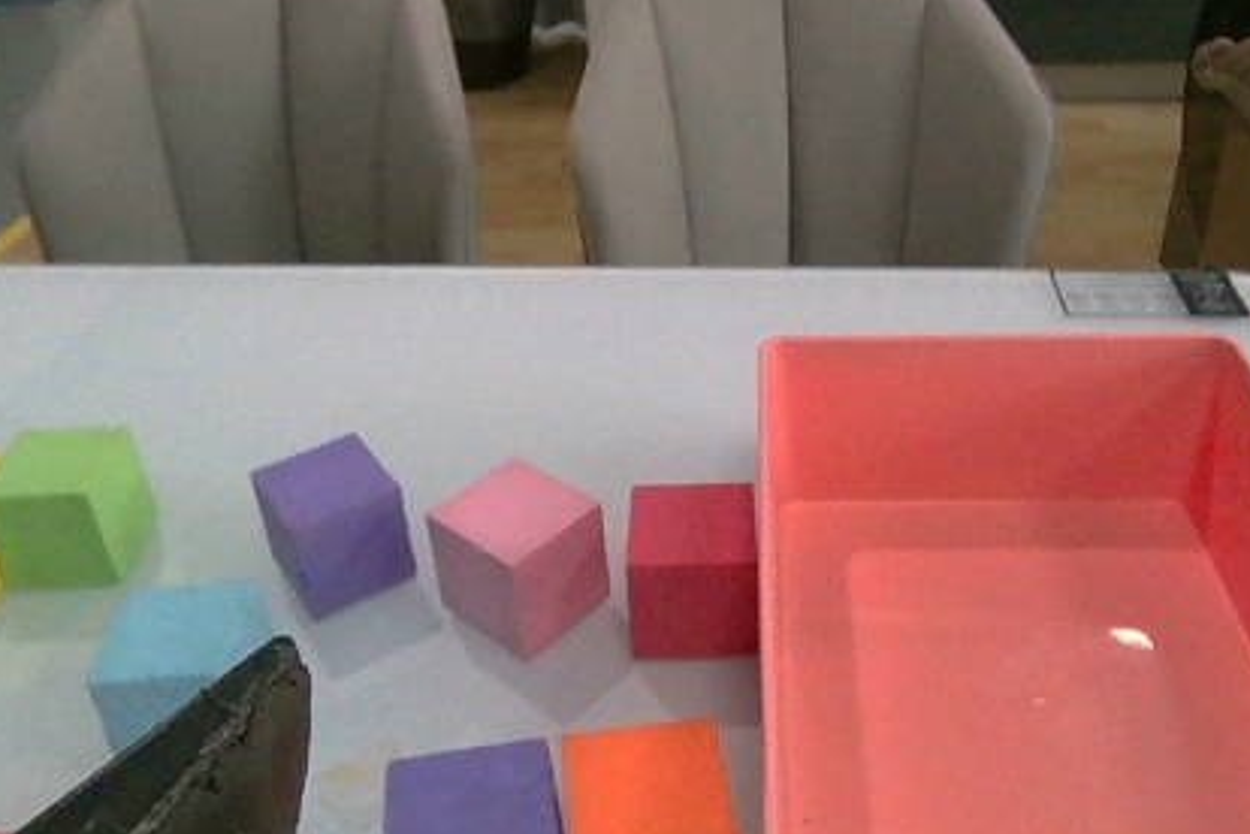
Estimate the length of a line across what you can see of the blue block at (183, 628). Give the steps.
Actual size ~ 7.6 cm
Opposite edges: (95, 697), (245, 581)
Size in the image = sqrt((245 - 95)**2 + (697 - 581)**2) = 190 px
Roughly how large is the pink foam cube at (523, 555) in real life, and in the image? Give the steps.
Actual size ~ 8.4 cm
Opposite edges: (469, 487), (576, 621)
Size in the image = sqrt((576 - 469)**2 + (621 - 487)**2) = 171 px
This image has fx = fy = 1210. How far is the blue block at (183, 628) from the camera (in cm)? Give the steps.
Depth = focal length * actual size / size in the image = 1210 * 7.6 / 190 = 48.4 cm
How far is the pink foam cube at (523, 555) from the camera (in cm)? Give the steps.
Depth = focal length * actual size / size in the image = 1210 * 8.4 / 171 = 59.4 cm
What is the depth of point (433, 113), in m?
1.131
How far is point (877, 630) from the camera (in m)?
0.586
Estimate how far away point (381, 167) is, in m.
1.186
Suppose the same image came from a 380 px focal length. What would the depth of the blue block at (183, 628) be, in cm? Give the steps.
Depth = focal length * actual size / size in the image = 380 * 7.6 / 190 = 15.2 cm
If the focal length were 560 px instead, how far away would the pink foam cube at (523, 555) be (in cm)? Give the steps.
Depth = focal length * actual size / size in the image = 560 * 8.4 / 171 = 27.5 cm
